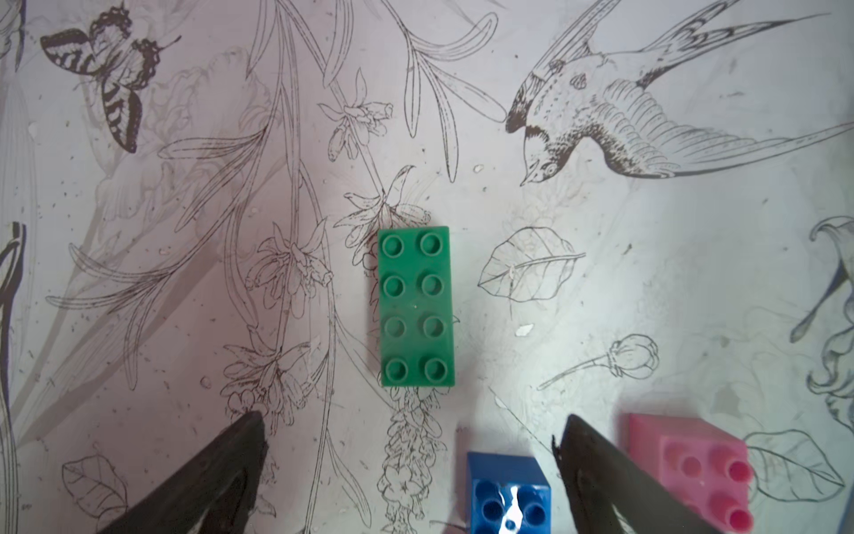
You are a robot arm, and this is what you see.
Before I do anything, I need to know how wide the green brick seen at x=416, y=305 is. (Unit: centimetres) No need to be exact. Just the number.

3

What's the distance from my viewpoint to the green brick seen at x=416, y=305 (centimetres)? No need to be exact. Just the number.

13

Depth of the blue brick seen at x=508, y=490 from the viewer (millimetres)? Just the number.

121

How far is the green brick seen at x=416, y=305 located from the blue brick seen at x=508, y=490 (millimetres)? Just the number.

79

